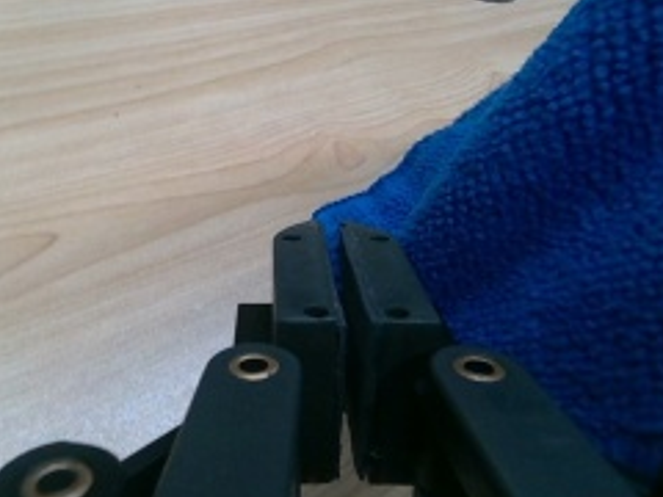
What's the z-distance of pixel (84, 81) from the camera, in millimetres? 208 mm
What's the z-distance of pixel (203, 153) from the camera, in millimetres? 200 mm
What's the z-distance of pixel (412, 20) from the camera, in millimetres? 300 mm
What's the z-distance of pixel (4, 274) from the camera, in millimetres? 151 mm
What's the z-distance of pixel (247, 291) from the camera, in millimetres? 169 mm
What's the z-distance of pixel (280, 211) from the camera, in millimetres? 193 mm
